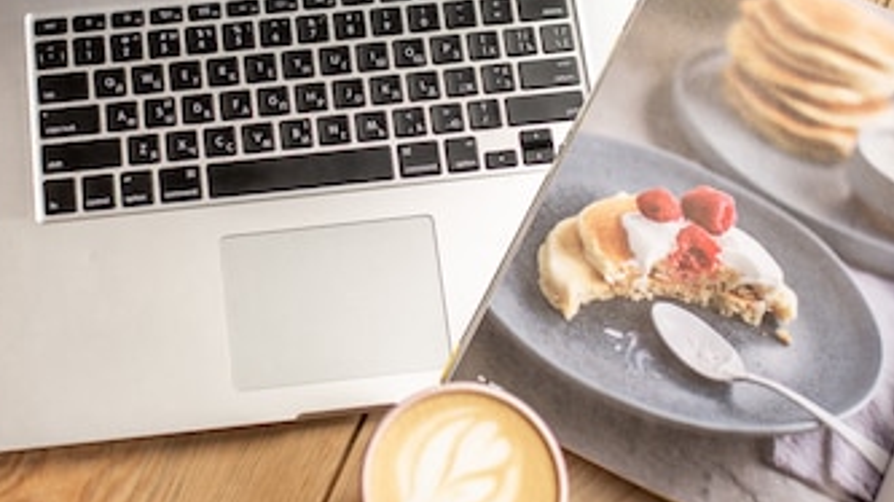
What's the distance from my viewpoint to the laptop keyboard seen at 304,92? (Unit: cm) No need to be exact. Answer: 104
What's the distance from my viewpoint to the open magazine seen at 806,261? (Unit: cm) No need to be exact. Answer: 101
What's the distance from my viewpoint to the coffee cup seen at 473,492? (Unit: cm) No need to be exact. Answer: 92
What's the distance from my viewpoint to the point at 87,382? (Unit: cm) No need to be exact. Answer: 99
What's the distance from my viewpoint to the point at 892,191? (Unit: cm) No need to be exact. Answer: 102
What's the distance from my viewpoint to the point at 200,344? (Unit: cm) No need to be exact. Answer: 100
